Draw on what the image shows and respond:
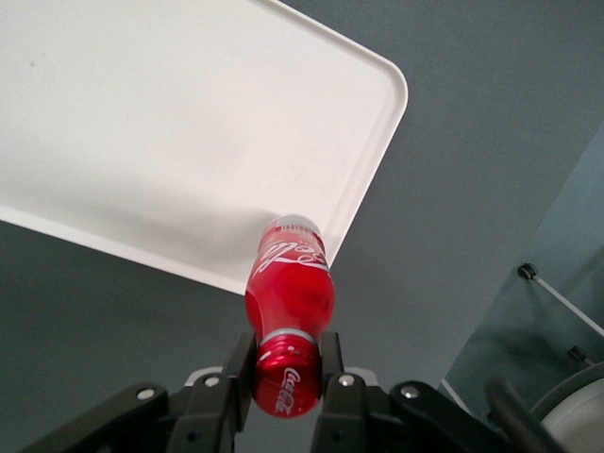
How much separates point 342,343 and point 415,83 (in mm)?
287

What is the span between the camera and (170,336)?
375mm

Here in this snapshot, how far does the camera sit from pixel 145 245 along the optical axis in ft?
1.123

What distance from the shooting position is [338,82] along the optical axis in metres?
0.323

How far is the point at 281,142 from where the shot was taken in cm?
33.2

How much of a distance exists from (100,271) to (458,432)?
34.8 centimetres

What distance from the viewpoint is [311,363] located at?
0.131m

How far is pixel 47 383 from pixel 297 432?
28.5 cm

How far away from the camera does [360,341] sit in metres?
0.419

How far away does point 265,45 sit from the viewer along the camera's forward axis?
0.304m

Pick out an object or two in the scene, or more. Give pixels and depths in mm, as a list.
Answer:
- tray (171, 132): 314 mm
- bottle (288, 284): 165 mm

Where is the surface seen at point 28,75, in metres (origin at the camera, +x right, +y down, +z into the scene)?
(-0.218, -0.119, 0.283)

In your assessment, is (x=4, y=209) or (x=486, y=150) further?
(x=486, y=150)

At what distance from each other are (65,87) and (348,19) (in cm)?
24.0

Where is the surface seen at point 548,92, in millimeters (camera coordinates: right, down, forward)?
(244, -135, 362)

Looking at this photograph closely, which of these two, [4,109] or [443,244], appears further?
[443,244]

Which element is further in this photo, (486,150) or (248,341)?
(486,150)

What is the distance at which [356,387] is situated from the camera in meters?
0.103
